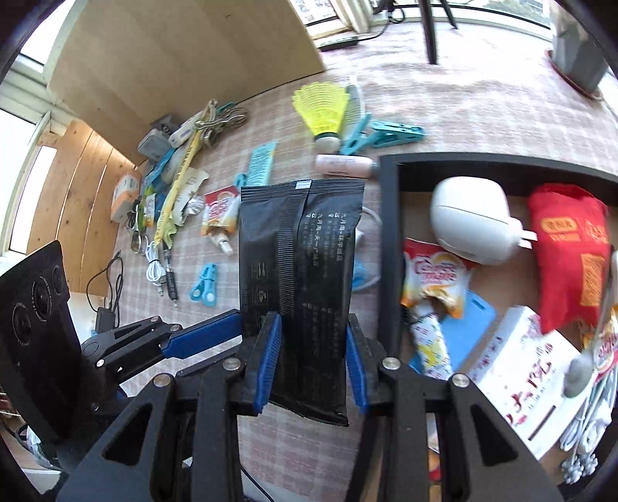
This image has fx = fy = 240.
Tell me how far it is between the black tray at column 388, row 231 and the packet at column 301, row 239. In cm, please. 6.9 centimetres.
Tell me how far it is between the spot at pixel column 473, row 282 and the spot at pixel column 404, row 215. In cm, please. 8.2 centimetres.
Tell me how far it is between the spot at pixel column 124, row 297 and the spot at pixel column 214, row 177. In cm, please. 33.0 centimetres.
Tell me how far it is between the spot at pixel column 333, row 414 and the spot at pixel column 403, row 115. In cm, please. 27.2 centimetres.
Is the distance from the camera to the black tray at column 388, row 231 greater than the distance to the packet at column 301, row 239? Yes.
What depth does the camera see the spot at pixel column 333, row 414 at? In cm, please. 10.9 centimetres.
